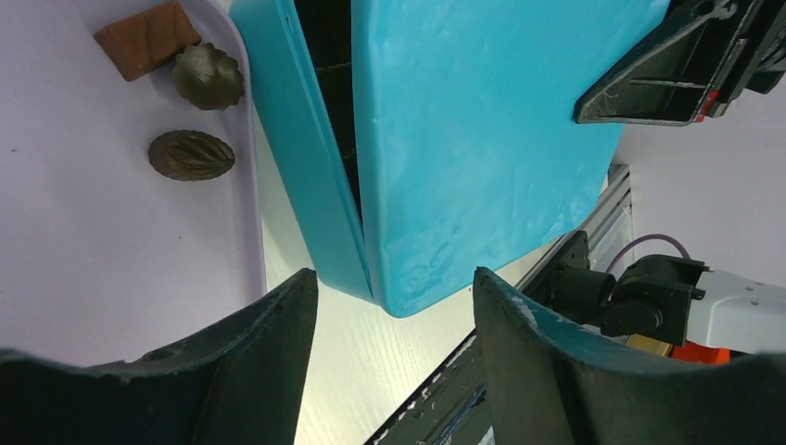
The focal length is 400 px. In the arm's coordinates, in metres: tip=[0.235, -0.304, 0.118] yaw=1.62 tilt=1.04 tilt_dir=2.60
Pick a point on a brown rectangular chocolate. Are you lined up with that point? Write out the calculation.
Brown rectangular chocolate: at (143, 41)
Spot straight below the gripper: (264, 245)
Gap right in the picture ≈ -0.059 m
Gap up in the picture ≈ 0.093 m
Picture right, in the arm's axes = (cos(yaw), sin(yaw)) = (cos(1.62), sin(1.62)) = (-0.049, 0.999)
Picture up, in the arm's axes = (-sin(yaw), cos(yaw)) = (-0.999, -0.049)
Move = gap right · picture right + gap up · picture up = -0.059 · (-0.049, 0.999) + 0.093 · (-0.999, -0.049) = (-0.090, -0.063) m
Goal = tip + move = (0.235, -0.304) + (-0.090, -0.063) = (0.145, -0.367) m
Length of the move = √((-0.090)² + (-0.063)²) = 0.110 m
Lined up (within 0.02 m)? 0.110 ≥ 0.02, so no
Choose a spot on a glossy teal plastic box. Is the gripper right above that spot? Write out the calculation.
Glossy teal plastic box: at (481, 166)
Spot straight below the gripper: (264, 245)
Gap right in the picture ≈ 0.076 m
Gap up in the picture ≈ 0.043 m
Picture right, in the arm's axes = (cos(yaw), sin(yaw)) = (cos(1.62), sin(1.62)) = (-0.049, 0.999)
Picture up, in the arm's axes = (-sin(yaw), cos(yaw)) = (-0.999, -0.049)
Move = gap right · picture right + gap up · picture up = 0.076 · (-0.049, 0.999) + 0.043 · (-0.999, -0.049) = (-0.047, 0.074) m
Goal = tip + move = (0.235, -0.304) + (-0.047, 0.074) = (0.188, -0.230) m
Length of the move = √((-0.047)² + 0.074²) = 0.088 m
Lined up (within 0.02 m)? 0.088 ≥ 0.02, so no
